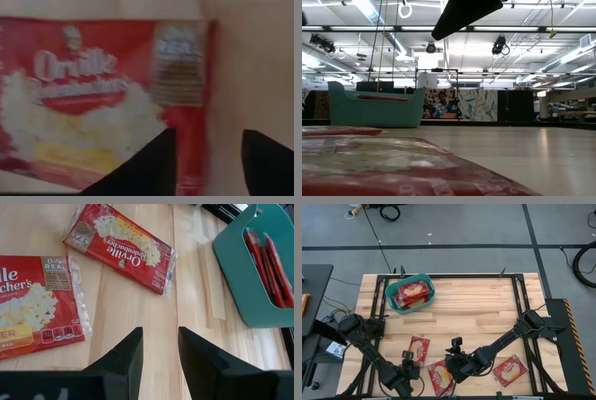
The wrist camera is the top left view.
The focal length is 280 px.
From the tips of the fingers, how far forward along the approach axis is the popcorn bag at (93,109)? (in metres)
0.046 m.

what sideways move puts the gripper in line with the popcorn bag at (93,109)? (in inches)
2.5 in to the left.

